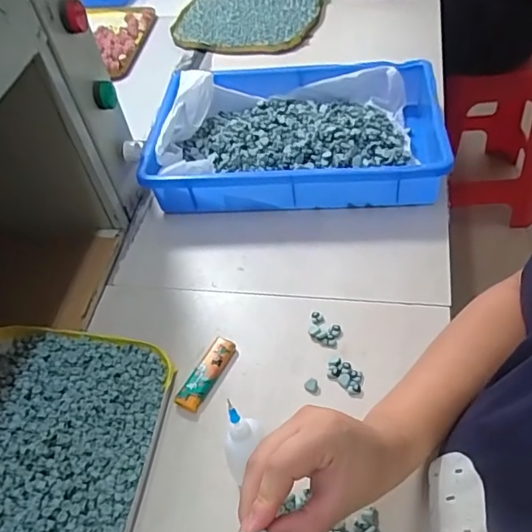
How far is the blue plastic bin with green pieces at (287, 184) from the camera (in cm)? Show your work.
Opposite edges: (141, 151), (449, 139)
Real size ≈ 39.9 cm
Apparent size = √((449 − 141)² + (151 − 139)²) = 308 px
Focal length ≈ 500 px
Depth = focal length × real size ÷ apparent size = 500 × 39.9 ÷ 308 = 64.8 cm
